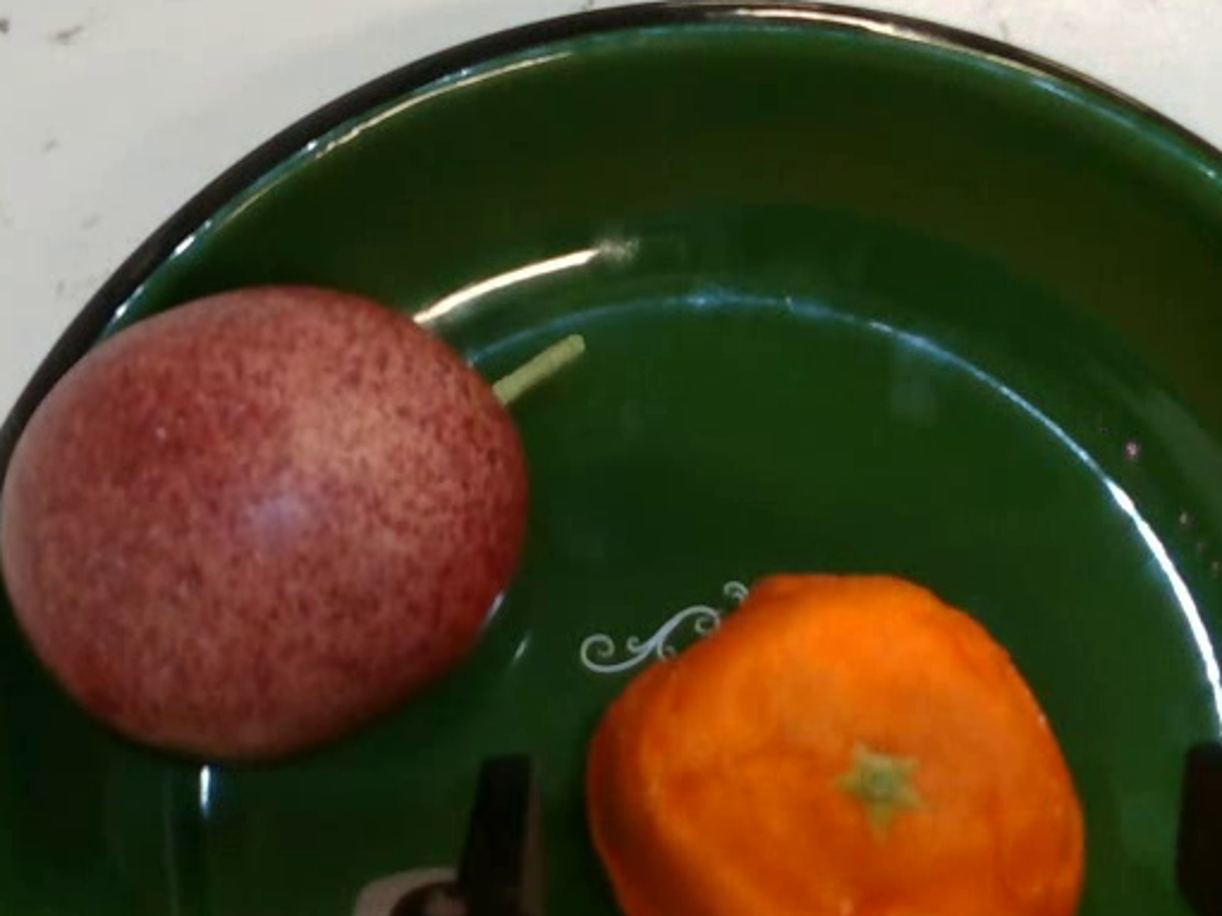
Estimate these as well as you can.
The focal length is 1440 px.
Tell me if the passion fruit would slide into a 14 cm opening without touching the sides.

Yes

